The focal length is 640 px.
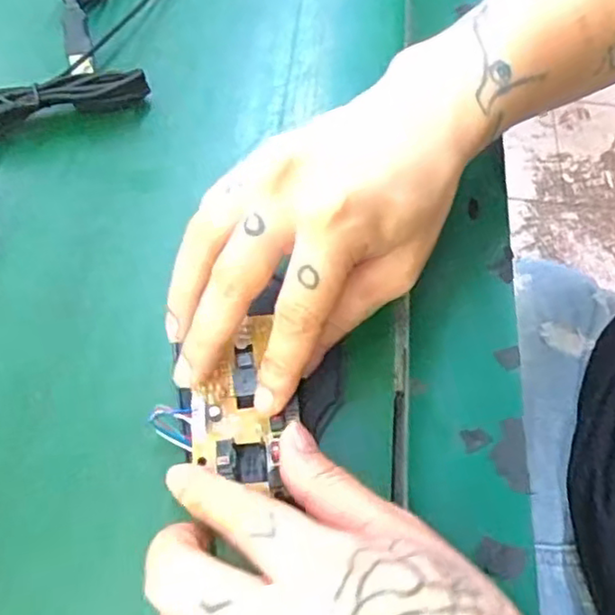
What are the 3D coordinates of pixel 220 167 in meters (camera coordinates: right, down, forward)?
(-0.047, -0.076, 0.345)

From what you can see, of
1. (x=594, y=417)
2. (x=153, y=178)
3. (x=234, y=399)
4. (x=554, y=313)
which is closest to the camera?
(x=234, y=399)

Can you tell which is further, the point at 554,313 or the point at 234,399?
the point at 554,313

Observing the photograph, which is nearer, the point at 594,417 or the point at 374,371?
the point at 374,371

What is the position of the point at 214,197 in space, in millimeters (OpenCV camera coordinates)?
(-38, -45, 261)

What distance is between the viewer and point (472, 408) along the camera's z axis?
0.912ft

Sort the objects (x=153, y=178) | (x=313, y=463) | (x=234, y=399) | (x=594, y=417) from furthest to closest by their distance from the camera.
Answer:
(x=594, y=417) > (x=153, y=178) > (x=234, y=399) > (x=313, y=463)

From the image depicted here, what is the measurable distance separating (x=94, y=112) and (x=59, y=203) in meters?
0.061

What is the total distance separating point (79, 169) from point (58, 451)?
0.483 feet

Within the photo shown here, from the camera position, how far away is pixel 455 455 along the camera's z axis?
0.876ft

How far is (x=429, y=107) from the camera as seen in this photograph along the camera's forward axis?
0.263 metres

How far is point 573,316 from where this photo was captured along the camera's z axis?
450mm

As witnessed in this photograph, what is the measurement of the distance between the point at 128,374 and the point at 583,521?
10.24 inches

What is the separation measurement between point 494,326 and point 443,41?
134mm

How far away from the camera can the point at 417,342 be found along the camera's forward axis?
0.962 feet

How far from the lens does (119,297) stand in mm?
312

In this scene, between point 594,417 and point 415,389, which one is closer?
point 415,389

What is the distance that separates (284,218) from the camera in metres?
0.236

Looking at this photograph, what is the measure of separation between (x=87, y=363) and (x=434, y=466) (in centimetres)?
16.1

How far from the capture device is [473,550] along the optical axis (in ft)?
0.816

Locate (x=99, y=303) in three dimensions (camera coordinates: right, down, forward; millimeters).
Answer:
(-100, -2, 311)

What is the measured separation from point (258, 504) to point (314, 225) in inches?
3.87

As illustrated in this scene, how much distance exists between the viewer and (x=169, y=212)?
330mm
